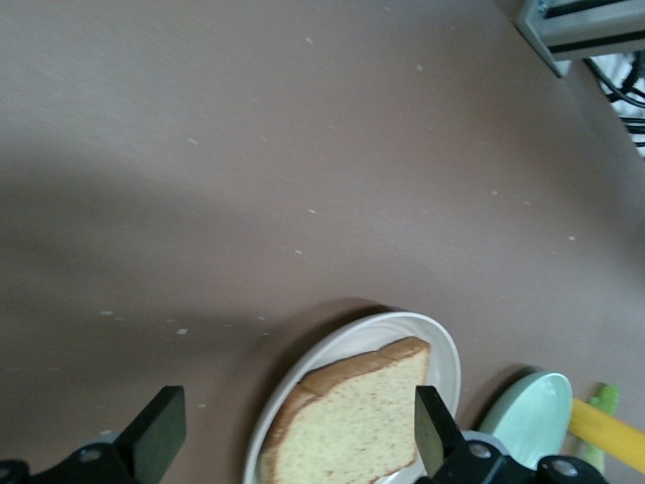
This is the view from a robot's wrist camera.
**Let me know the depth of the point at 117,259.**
Roughly 7.5 inches.

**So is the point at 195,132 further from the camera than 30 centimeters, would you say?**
No

